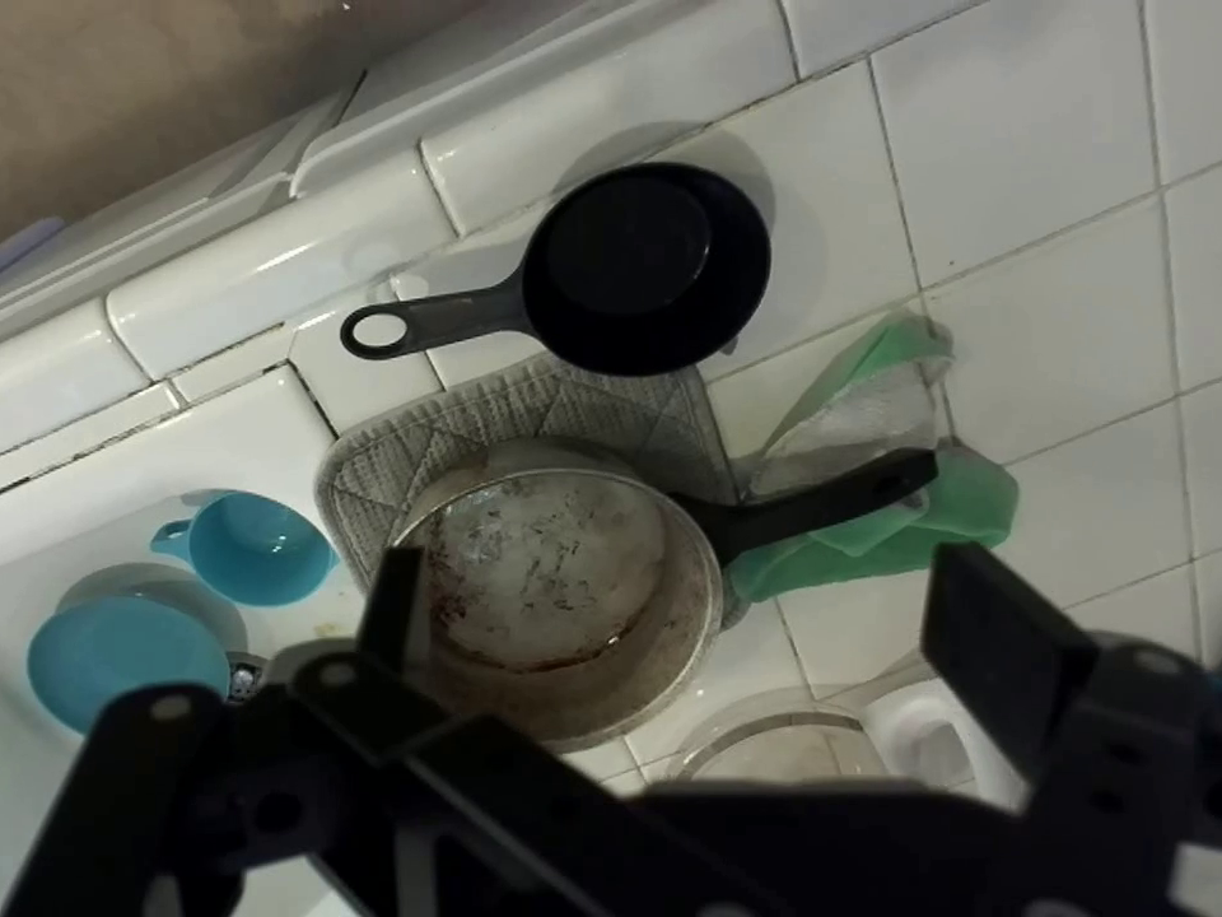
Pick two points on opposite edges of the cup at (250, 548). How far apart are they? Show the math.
True size ≈ 9.4 cm
Endpoints: (197, 512), (312, 590)
Apparent size = √((312 - 197)² + (590 - 512)²) = 139 px
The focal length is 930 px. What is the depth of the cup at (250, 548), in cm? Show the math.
Depth = focal length × true size / apparent size = 930 × 9.4 / 139 = 62.9 cm
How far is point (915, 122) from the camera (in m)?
0.402
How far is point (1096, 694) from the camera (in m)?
0.106
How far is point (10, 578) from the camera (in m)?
0.683
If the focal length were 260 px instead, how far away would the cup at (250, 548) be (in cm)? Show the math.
Depth = focal length × true size / apparent size = 260 × 9.4 / 139 = 17.6 cm
